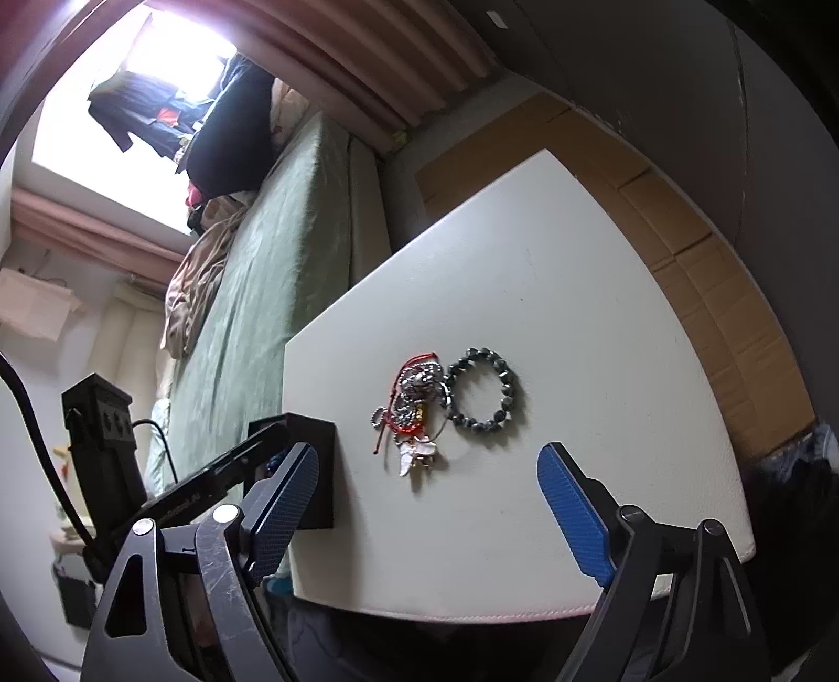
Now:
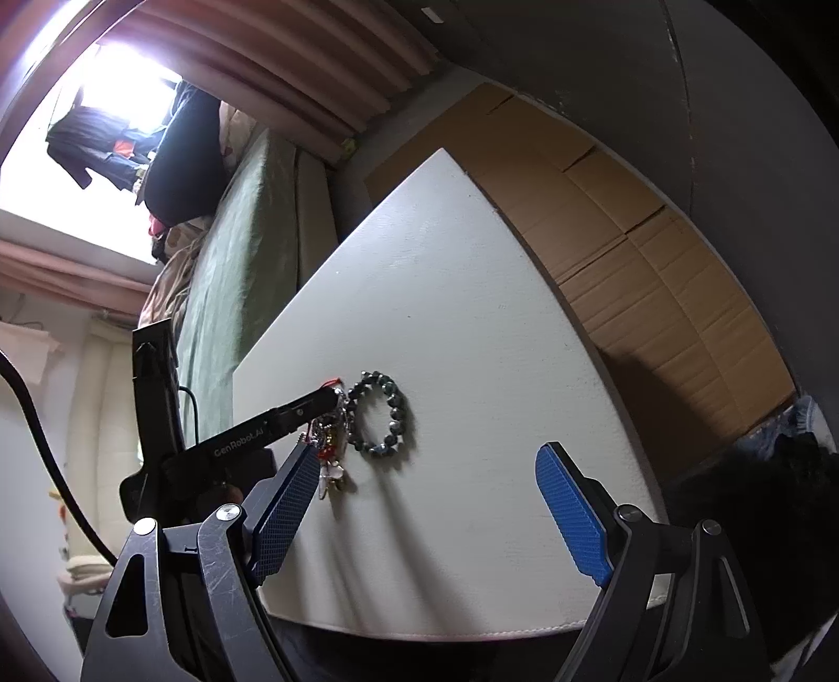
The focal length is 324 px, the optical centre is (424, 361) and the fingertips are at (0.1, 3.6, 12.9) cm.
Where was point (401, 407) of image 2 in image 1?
[512, 384]
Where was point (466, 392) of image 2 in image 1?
[582, 374]
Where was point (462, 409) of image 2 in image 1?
[578, 389]
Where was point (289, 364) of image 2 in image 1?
[367, 337]
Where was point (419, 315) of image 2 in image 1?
[533, 299]
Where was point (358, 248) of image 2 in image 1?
[458, 231]
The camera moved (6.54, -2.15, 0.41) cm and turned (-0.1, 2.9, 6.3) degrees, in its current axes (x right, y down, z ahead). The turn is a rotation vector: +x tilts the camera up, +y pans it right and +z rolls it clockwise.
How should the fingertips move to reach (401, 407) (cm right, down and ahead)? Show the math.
Match in image 1: (512, 384)
Lens distortion: small
Corrected for the turn = (512, 384) rotated by (0.1, -2.9, -6.3) degrees = (497, 374)
Disparity in x = 497 - 401 = 96 px
Pixels from centre = 497 - 424 = 73 px
Depth = (focal length * move right - pixels from centre * move ahead) / disparity = (324 * 6.54 - 73 * 0.41) / 96 = (2118.96 - 29.93) / 96 = 2089.03 / 96 = 21.8 cm
Right of the camera = (x - centre x) * depth / focal length = (401 - 424) * 21.8 / 324 = -1.5 cm
Down from the camera = (y - centre y) * depth / focal length = (407 - 361) * 21.8 / 324 = 3.1 cm
Offset = (right, down, depth) - fingertips = (-1.5, 3.1, 21.8) - (0.1, 3.6, 12.9) = (-1.6, -0.5, 8.9) cm
Would closing now pinch that exact spot? no
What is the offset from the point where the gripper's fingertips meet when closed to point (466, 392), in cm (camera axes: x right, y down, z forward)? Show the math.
Match in image 1: (582, 374)
Lens distortion: too large to triangulate
Estimated depth: about 18.6 cm
Right of the camera = (x - centre x) * depth / focal length = (466 - 424) * 18.6 / 324 = 2.4 cm
Down from the camera = (y - centre y) * depth / focal length = (392 - 361) * 18.6 / 324 = 1.8 cm
Offset = (right, down, depth) - fingertips = (2.4, 1.8, 18.6) - (0.1, 3.6, 12.9) = (2.3, -1.8, 5.7) cm
Would closing now pinch that exact spot? no
